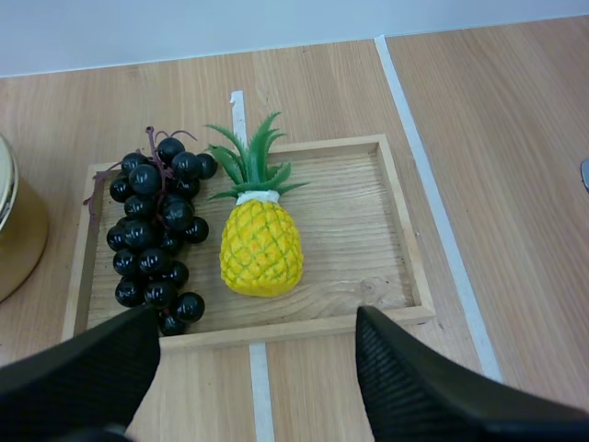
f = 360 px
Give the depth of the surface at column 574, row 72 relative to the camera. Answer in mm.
roughly 374 mm
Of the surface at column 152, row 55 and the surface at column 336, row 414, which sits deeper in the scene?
the surface at column 152, row 55
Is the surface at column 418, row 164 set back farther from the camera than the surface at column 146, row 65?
no
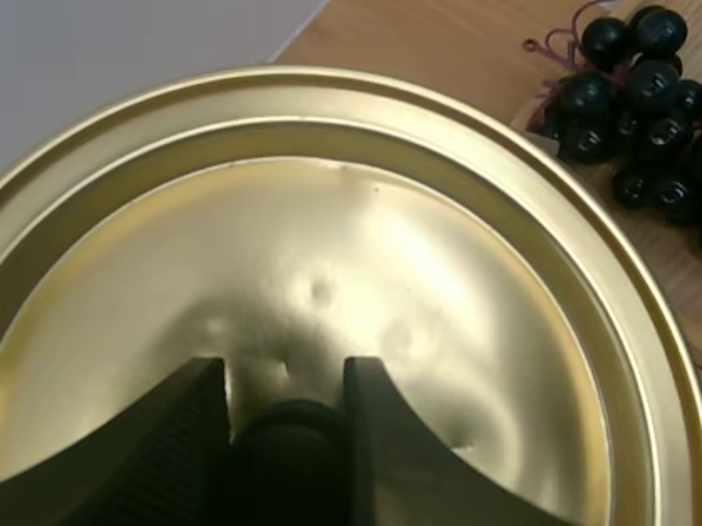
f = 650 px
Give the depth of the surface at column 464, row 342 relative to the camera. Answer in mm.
roughly 141 mm
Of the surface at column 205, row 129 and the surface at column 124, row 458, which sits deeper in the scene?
the surface at column 205, row 129
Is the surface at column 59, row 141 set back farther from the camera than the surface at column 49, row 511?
yes
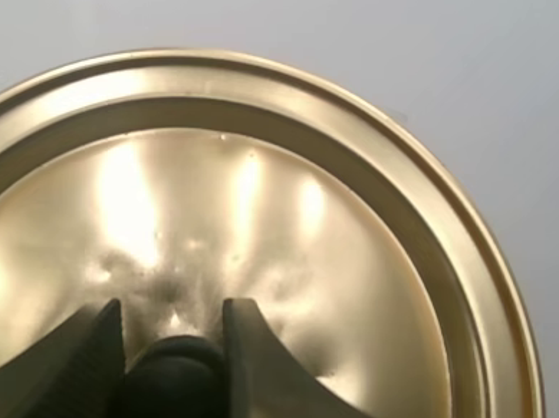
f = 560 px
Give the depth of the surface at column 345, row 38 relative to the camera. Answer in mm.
roughly 327 mm
